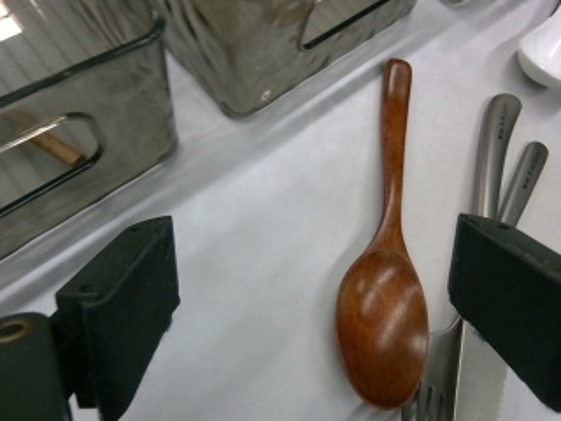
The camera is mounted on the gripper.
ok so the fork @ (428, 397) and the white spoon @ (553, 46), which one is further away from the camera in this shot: white spoon
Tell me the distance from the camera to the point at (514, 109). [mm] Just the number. 225
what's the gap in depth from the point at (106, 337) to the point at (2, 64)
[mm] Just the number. 123
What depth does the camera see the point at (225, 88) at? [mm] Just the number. 180
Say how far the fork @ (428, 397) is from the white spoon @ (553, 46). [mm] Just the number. 231
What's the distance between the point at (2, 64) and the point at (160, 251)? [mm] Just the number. 170
